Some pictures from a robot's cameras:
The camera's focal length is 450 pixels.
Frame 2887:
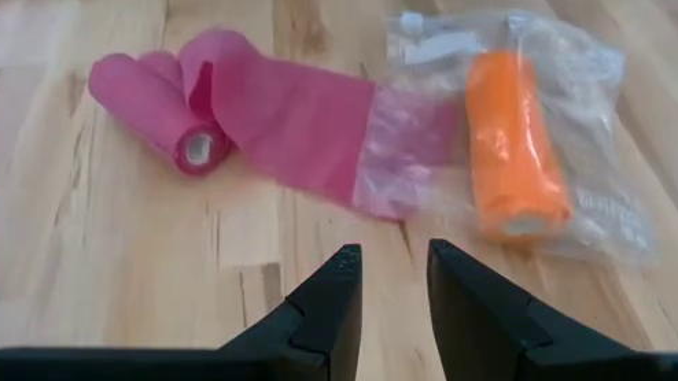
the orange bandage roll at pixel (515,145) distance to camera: 22.5 centimetres
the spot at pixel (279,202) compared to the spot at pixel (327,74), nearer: the spot at pixel (279,202)
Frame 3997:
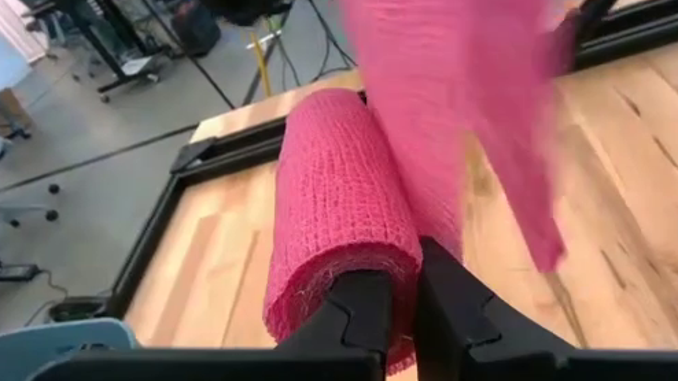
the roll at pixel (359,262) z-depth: 8.6 centimetres
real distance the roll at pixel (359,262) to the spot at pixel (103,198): 321.0 centimetres
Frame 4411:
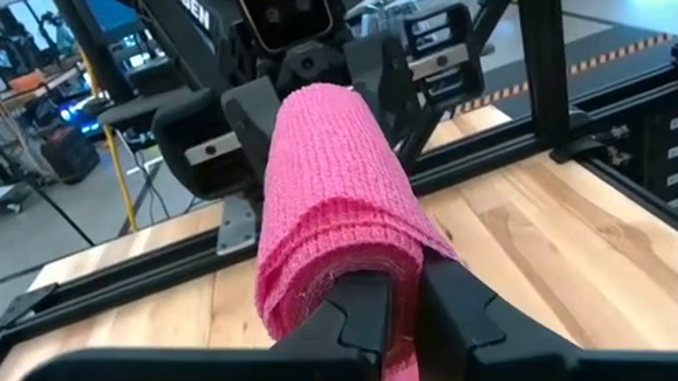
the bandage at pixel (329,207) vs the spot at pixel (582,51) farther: the spot at pixel (582,51)
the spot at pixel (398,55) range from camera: 23.0 centimetres
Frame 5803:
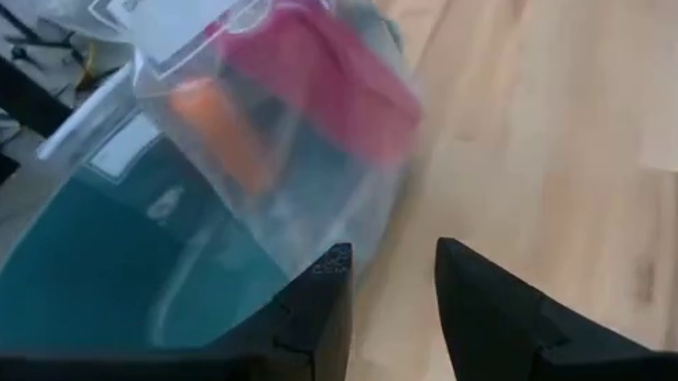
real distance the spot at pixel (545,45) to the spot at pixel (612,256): 19.4 centimetres
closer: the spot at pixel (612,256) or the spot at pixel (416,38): the spot at pixel (612,256)
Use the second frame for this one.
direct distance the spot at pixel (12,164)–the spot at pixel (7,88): 88.0 centimetres
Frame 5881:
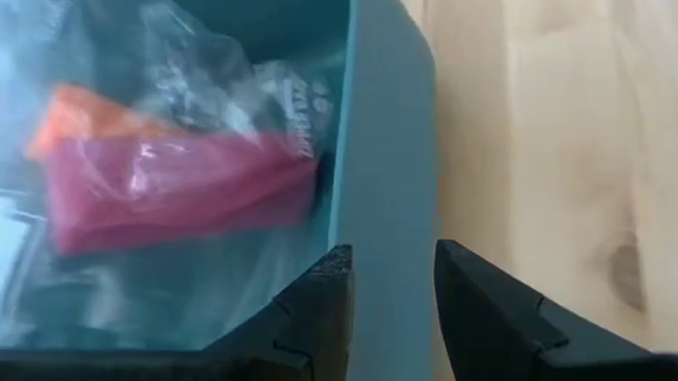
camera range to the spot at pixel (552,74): 18.8 centimetres
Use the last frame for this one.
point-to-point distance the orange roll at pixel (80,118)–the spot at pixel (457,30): 17.8 centimetres
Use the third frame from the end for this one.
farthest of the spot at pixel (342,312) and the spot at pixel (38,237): the spot at pixel (38,237)
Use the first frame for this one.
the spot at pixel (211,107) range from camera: 26.1 centimetres
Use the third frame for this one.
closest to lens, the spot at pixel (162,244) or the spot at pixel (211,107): the spot at pixel (211,107)
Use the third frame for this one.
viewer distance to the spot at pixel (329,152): 11.3 centimetres
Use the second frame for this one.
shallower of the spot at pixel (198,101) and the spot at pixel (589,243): the spot at pixel (589,243)
